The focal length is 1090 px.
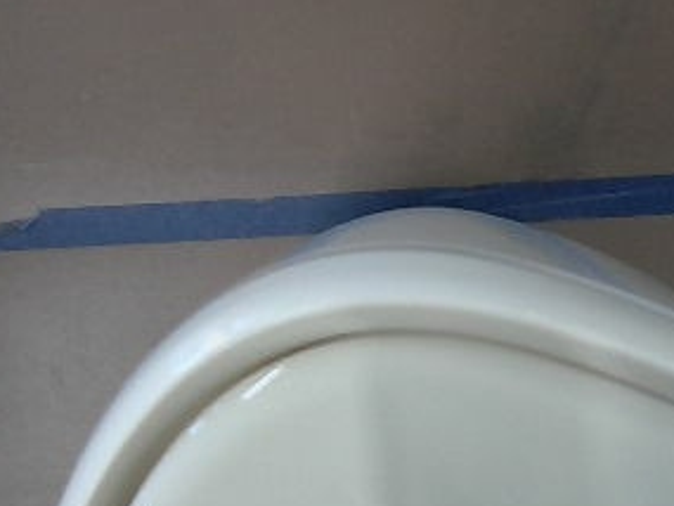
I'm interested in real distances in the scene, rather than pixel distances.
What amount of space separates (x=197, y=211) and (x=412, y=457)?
0.143 meters

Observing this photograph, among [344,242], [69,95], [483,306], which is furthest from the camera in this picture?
[69,95]

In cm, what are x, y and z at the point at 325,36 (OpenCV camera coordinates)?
(-0.3, -5.2, 26.8)

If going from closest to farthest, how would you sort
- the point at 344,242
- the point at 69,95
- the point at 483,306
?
the point at 483,306
the point at 344,242
the point at 69,95

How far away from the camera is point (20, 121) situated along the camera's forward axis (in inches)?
10.94

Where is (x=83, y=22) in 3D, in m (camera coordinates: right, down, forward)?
(-0.060, -0.055, 0.273)

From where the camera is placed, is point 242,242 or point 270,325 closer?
point 270,325

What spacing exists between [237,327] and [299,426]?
0.62 inches

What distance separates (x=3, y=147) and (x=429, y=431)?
0.171 m

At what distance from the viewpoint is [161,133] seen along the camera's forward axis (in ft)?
0.902

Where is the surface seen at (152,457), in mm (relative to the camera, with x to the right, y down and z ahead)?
(-26, 29, 154)

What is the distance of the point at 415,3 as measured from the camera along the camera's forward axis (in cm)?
26.4

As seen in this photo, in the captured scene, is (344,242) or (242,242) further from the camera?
(242,242)

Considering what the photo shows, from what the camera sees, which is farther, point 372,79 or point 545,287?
point 372,79

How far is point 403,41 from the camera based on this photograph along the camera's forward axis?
266 millimetres

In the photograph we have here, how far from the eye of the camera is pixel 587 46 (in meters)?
0.261

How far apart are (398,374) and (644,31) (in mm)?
149

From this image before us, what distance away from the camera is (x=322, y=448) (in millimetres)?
148

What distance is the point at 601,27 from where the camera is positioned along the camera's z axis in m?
0.260

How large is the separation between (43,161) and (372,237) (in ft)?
0.293

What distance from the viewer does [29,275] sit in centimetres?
28.3

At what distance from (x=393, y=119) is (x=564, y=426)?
0.452 ft

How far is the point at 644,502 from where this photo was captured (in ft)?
0.472
